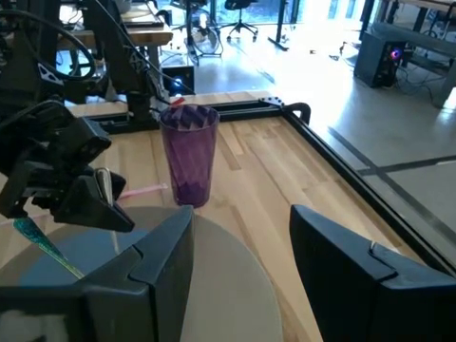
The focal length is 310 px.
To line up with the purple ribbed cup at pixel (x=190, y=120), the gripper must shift left.
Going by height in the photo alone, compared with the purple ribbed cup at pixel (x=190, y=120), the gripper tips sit lower.
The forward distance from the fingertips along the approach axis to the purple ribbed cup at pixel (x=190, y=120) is 394 mm.
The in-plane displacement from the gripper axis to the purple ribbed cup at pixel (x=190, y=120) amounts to 57 mm left and 46 mm down.
